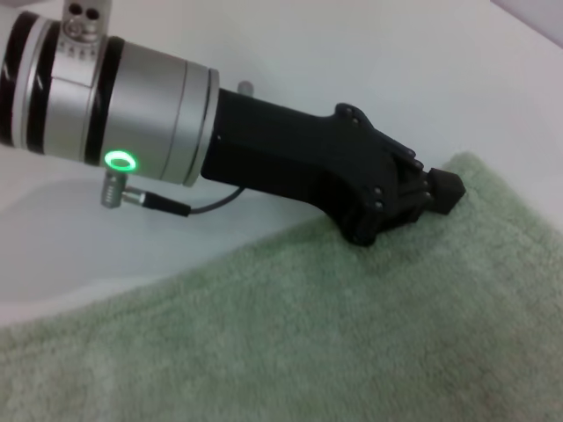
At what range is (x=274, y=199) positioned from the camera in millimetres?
332

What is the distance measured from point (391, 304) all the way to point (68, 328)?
6.28 inches

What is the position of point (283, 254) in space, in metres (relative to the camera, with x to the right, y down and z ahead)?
(-0.002, 0.023, 0.287)

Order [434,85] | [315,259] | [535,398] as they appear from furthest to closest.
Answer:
[434,85], [315,259], [535,398]

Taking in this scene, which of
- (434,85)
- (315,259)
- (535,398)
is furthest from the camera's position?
(434,85)

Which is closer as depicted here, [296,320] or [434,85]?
[296,320]

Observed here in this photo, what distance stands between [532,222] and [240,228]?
0.165m

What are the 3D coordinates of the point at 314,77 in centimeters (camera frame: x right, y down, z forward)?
(2.1, -10.5, 41.8)

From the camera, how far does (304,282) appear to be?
276 mm

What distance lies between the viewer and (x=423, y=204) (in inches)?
10.91

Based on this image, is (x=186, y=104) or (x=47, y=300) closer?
(x=186, y=104)

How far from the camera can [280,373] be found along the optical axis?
0.244 m

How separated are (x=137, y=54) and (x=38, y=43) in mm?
38

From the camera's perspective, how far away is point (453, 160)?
12.91 inches

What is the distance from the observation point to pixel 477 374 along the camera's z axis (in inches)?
9.45

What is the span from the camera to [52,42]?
21.0cm

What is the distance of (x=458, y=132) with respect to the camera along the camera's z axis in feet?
1.186

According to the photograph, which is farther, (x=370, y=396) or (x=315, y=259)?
(x=315, y=259)

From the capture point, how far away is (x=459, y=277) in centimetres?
27.5

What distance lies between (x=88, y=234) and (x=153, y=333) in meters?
0.096

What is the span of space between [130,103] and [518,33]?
0.345 meters

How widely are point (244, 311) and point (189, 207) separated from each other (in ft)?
0.237

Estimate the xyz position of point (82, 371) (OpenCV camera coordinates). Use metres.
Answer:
(-0.095, 0.074, 0.249)
